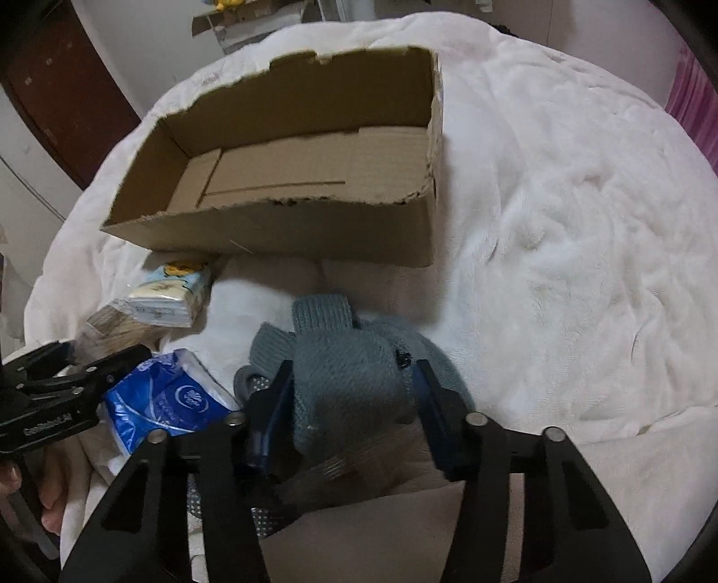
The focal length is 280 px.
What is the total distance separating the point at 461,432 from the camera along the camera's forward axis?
72 millimetres

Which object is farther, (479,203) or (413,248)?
(479,203)

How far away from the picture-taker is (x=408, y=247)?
116 mm

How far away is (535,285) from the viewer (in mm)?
144

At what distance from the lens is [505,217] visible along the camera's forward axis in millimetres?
143

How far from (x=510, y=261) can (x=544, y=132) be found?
125 mm

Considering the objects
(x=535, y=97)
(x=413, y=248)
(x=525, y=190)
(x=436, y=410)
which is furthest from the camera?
(x=535, y=97)

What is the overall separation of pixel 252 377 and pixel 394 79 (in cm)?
19.5

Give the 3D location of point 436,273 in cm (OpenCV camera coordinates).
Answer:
(4.4, -1.4, 14.9)

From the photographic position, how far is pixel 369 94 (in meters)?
0.149

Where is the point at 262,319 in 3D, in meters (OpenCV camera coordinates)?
(-0.054, 0.012, 0.148)

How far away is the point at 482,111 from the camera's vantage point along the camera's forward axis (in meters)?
0.162

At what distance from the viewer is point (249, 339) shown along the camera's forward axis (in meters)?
0.146

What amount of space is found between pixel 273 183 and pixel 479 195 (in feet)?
0.475

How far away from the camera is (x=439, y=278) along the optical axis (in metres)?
0.149

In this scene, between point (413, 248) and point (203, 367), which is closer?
point (413, 248)

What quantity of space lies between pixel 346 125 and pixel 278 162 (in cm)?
6.1

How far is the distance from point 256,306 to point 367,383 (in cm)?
8.2

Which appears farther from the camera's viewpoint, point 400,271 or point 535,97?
point 535,97

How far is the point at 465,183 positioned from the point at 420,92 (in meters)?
0.068

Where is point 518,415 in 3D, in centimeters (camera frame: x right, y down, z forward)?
(9.2, 6.7, 12.6)

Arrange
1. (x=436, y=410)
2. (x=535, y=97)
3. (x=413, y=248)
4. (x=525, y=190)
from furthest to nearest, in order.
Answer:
(x=535, y=97) > (x=525, y=190) > (x=413, y=248) > (x=436, y=410)

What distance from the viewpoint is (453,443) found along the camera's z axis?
6.8 centimetres
